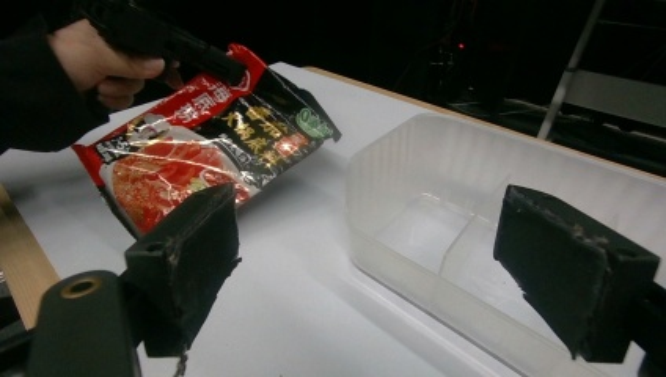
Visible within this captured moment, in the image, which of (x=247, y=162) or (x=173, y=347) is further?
(x=247, y=162)

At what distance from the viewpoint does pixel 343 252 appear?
30.5cm

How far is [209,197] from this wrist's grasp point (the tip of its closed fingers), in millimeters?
48

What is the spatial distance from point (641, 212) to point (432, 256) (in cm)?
15.2

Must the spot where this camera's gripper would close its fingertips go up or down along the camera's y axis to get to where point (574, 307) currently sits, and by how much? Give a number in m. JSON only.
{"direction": "down", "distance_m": 0.018}

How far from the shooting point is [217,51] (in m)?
0.331

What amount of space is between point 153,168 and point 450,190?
0.286m

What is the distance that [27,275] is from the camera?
0.932 ft

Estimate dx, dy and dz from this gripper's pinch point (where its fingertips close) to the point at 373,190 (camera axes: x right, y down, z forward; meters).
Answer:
(0.026, -0.004, 0.181)

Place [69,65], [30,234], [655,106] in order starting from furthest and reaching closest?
[655,106], [30,234], [69,65]

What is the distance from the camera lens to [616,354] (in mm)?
67

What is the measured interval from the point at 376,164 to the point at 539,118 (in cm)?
203.3

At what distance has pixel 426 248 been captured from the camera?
30.8 cm

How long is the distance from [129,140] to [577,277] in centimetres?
36.3

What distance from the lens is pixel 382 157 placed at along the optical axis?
288mm

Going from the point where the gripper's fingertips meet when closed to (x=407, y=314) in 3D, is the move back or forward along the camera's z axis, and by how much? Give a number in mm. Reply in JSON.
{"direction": "forward", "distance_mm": 142}

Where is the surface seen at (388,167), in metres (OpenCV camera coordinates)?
(0.050, -0.018, 0.303)

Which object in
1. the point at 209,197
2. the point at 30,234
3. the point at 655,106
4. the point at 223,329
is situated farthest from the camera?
the point at 655,106

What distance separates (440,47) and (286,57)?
86.8cm

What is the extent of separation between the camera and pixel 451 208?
0.349m

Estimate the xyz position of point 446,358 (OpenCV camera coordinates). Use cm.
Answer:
(7.7, 11.5, 22.9)

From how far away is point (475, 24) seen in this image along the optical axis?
1.971 meters

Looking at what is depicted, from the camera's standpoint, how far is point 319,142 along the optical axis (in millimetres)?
329

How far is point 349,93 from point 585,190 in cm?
41.3

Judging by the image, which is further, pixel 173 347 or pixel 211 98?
pixel 211 98

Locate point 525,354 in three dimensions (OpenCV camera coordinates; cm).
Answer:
(11.4, 9.8, 19.9)

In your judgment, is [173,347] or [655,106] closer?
[173,347]
